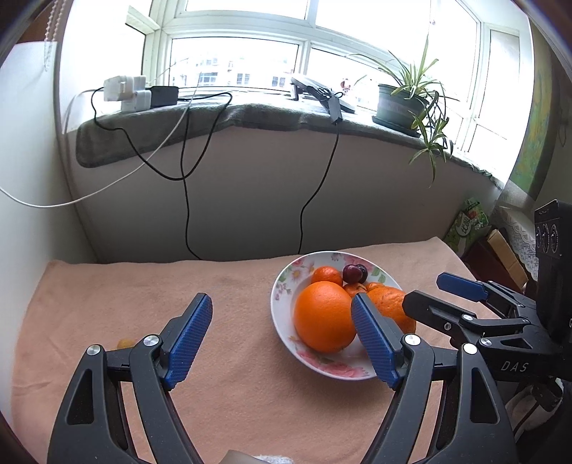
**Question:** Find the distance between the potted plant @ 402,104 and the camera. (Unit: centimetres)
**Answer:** 40.7

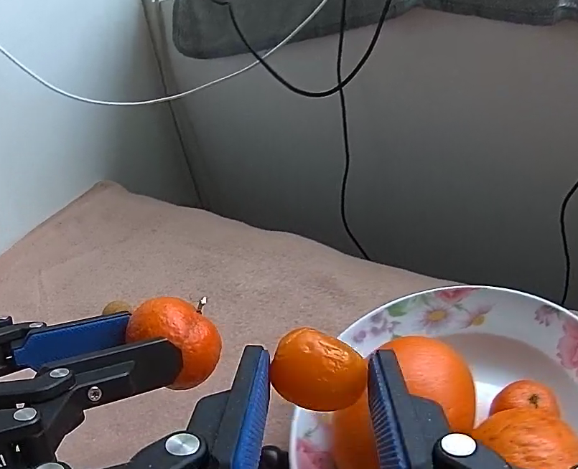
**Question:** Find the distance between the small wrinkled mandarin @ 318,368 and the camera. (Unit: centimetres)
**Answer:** 11.7

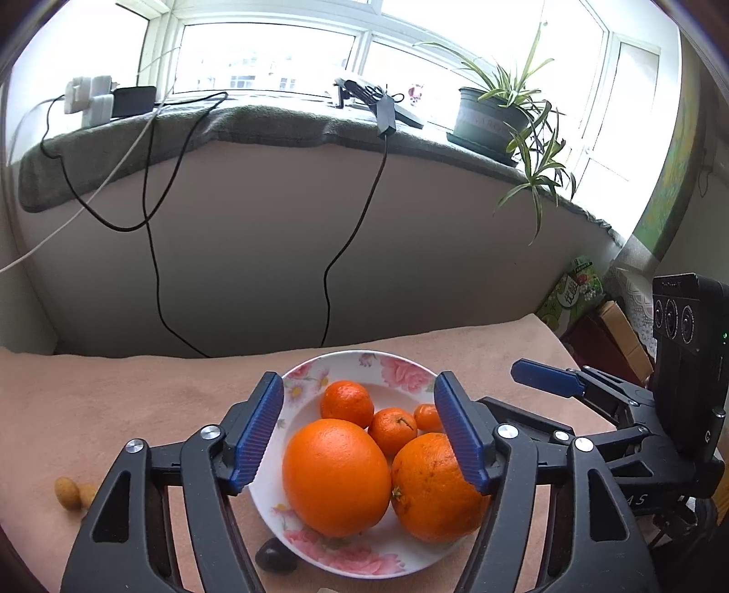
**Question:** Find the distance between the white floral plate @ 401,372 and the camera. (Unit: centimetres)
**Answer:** 23.2

